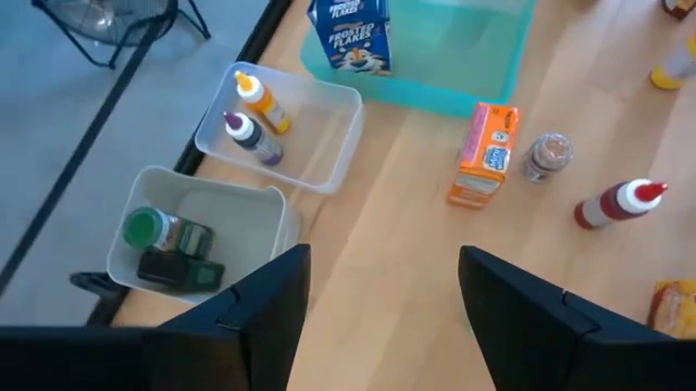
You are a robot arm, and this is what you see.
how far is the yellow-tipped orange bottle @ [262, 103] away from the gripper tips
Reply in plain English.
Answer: About 13.8 inches from the yellow-tipped orange bottle @ [262, 103].
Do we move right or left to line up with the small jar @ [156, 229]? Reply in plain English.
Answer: My answer: left.
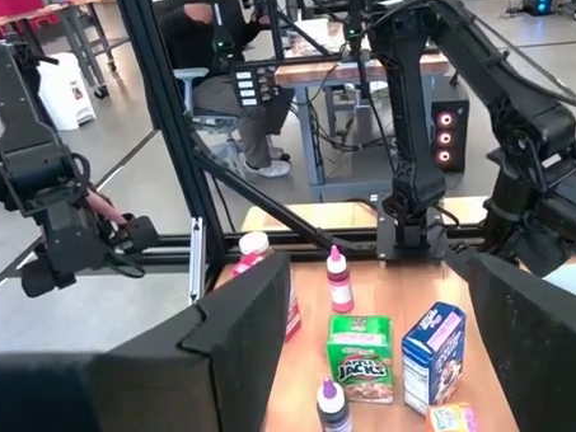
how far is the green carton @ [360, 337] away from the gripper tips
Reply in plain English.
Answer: About 14.7 inches from the green carton.
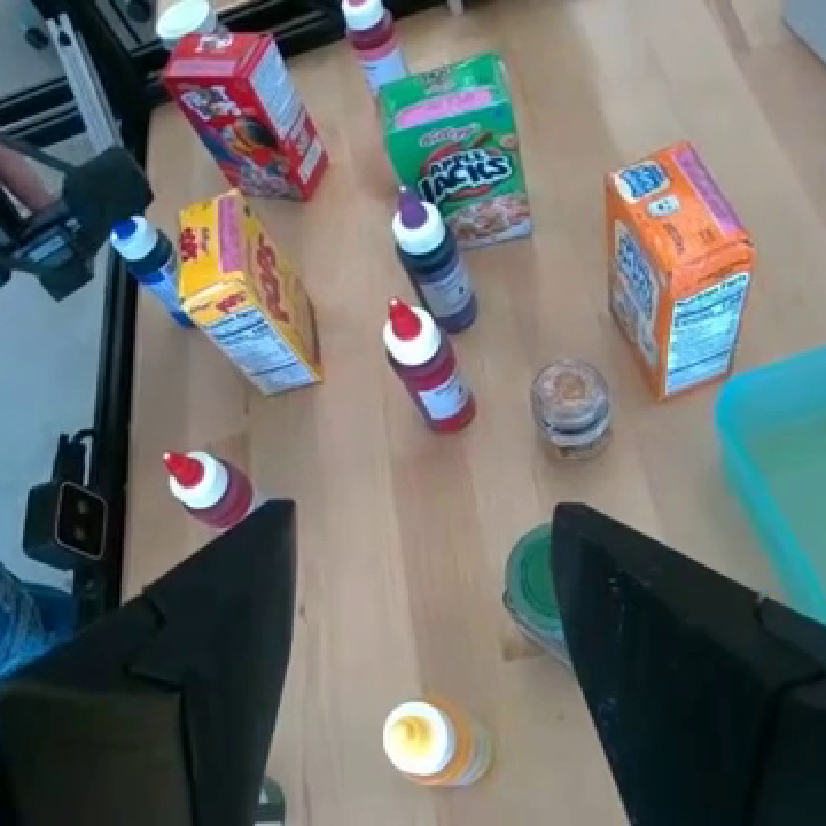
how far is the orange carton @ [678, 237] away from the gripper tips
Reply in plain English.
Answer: About 10.6 inches from the orange carton @ [678, 237].
